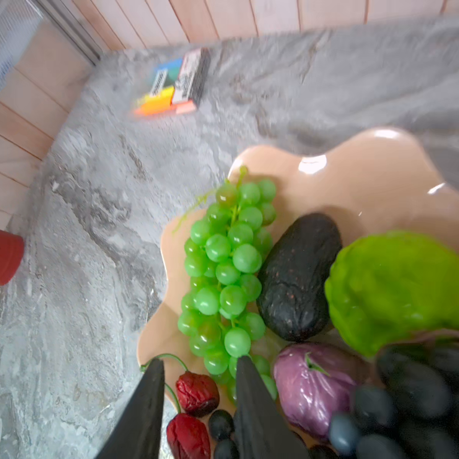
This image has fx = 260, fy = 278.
How far must the fingertips go to be at the fruit bowl located at (374, 182)?
[A] 26.5 in [B] 7.0 in [C] 13.6 in [D] 3.6 in
Answer: B
Quick check: fingertips to the dark avocado located at (295, 270), along the approach axis, how far?
[A] 8.3 in [B] 12.9 in [C] 3.4 in [D] 5.3 in
Answer: C
How far is the dark avocado located at (295, 270) displaced sideways from the gripper fingers?
[A] right: 2.6 in [B] left: 2.6 in
Answer: A
